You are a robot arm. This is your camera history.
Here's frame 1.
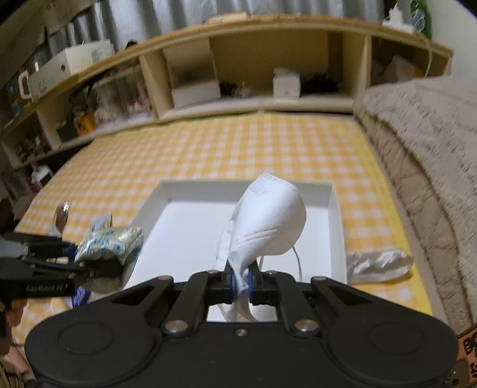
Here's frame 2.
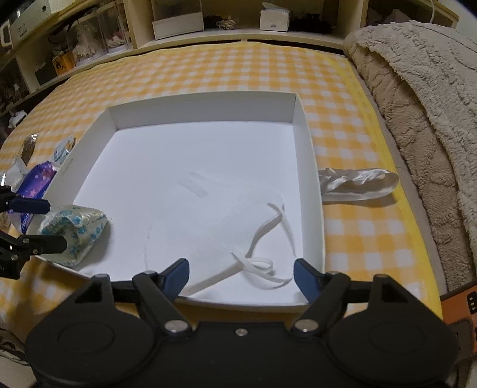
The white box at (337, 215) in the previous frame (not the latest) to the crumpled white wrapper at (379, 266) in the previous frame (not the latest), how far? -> 9.7 centimeters.
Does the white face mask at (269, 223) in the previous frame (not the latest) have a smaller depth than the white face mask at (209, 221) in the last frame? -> Yes.
